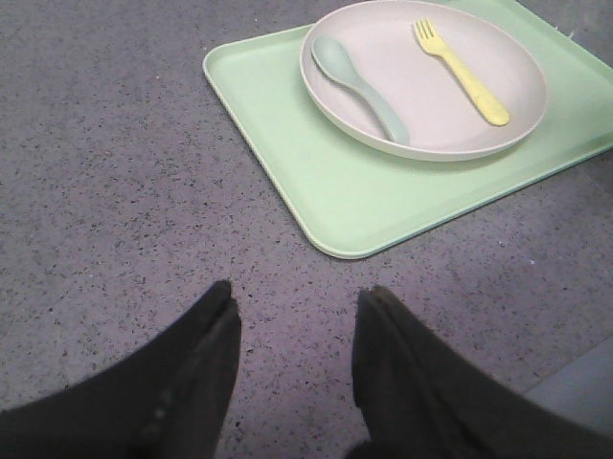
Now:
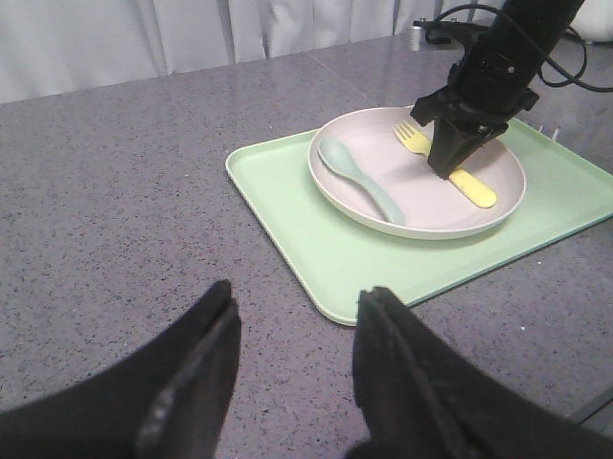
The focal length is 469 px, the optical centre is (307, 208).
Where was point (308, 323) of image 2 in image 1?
[298, 255]
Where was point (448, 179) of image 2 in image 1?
[461, 89]
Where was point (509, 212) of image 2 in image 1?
[527, 132]
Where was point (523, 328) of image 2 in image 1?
[532, 262]
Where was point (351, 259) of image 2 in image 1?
[346, 182]
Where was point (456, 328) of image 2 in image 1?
[460, 261]
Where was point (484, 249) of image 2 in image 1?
[495, 172]
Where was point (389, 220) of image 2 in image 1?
[391, 138]
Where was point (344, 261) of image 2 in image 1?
[339, 184]
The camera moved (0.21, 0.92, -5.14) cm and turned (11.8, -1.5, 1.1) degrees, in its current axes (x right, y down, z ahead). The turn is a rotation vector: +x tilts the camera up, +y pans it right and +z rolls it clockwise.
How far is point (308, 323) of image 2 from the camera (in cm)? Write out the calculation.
In image 1: (298, 255)
Lens distortion: small
Corrected for the turn = (298, 255) rotated by (-11.8, 1.5, -1.1) degrees = (312, 356)
Parallax in y = 356 - 323 = 33 px
Pixels from centre = 356 - 208 = 148 px
Depth = (focal length · move down - pixels from centre · move ahead) / parallax = (469 · 0.92 - 148 · (-5.14)) / 33 = (431.48 - (-760.72)) / 33 = 1192.2 / 33 = 36.1 cm
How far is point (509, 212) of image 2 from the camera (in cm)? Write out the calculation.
In image 1: (527, 132)
Lens distortion: small
Corrected for the turn = (527, 132) rotated by (-11.8, 1.5, -1.1) degrees = (539, 225)
Parallax in x = 539 - 509 = 30 px
Pixels from centre = 539 - 307 = 232 px
Depth = (focal length · move right - pixels from centre · move ahead) / parallax = (469 · 0.21 - 232 · (-5.14)) / 30 = (98.49 - (-1192.48)) / 30 = 1290.97 / 30 = 43.0 cm
